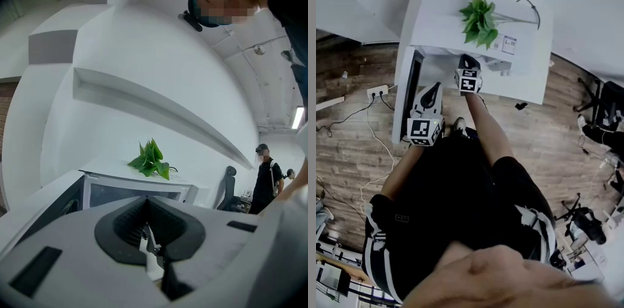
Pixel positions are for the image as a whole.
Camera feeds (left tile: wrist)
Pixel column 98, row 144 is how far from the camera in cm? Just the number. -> 54
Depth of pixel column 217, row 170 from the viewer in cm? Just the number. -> 119
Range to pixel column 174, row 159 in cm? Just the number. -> 82
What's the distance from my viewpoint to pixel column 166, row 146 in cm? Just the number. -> 77
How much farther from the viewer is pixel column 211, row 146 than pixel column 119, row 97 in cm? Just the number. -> 49
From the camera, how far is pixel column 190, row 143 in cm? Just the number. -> 88
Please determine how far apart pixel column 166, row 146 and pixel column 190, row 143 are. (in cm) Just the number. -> 28
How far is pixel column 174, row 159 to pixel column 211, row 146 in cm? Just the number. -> 60
